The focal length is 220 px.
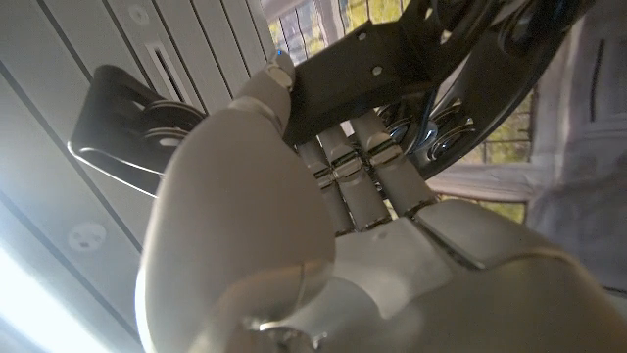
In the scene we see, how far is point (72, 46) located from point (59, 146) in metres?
0.370

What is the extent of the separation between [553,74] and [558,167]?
0.160m

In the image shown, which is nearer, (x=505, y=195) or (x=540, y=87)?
(x=540, y=87)

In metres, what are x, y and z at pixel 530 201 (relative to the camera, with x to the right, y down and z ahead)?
(0.467, 0.038, 0.459)

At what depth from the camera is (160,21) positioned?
3.526 feet

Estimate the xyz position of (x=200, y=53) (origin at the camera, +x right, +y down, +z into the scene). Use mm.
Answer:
(-615, -671, 1238)

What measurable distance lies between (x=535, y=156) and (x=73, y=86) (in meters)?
1.486

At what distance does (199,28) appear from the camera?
4.024 ft

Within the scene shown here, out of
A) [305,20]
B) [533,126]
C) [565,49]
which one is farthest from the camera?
[305,20]

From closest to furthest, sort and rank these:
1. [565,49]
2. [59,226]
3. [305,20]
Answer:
[565,49], [305,20], [59,226]

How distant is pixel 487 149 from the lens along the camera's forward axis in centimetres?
49.3

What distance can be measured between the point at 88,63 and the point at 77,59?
0.033m

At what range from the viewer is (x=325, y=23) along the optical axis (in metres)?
0.533

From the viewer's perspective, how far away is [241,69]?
4.680ft

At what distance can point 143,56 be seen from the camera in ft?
3.382

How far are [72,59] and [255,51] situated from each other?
0.897m

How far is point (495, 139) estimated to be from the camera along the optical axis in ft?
1.570

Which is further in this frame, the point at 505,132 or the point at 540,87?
the point at 505,132

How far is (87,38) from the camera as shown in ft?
2.892

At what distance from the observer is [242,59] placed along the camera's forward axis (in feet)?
4.676

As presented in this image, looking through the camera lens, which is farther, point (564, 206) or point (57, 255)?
point (57, 255)

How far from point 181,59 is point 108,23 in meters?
0.293

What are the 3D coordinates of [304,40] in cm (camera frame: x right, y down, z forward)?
(-1.2, -35.3, 59.3)
